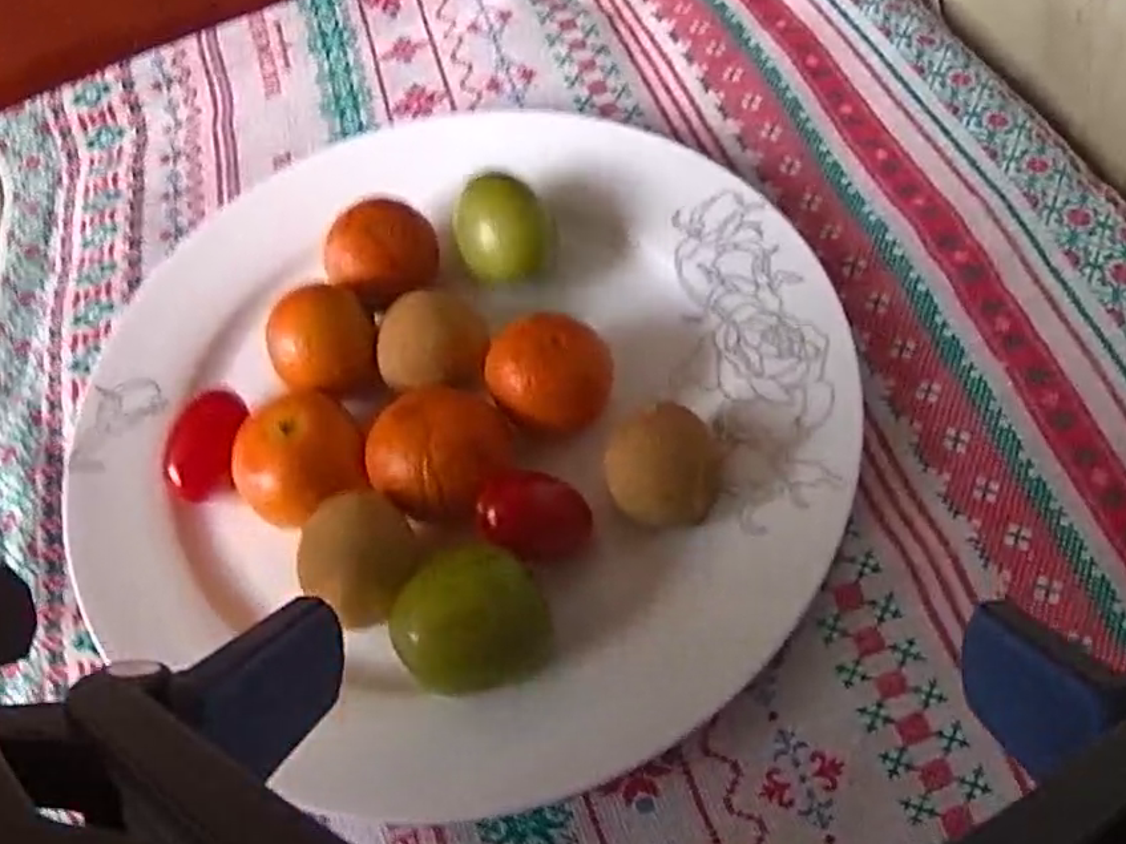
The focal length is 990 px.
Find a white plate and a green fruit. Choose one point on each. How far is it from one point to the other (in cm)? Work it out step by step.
White plate: at (719, 314), depth ≈ 25.2 cm
Green fruit: at (468, 620), depth ≈ 18.7 cm
Gap in the image plane ≈ 8.3 cm
Depth gap = 25.2 - 18.7 = 6.5 cm
Straight-line distance = √(gap in the image plane² + depth gap²) = √(8.3² + 6.5²) = 10.5 cm
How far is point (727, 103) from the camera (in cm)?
30.7
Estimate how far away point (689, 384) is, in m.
0.24
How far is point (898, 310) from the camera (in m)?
0.26
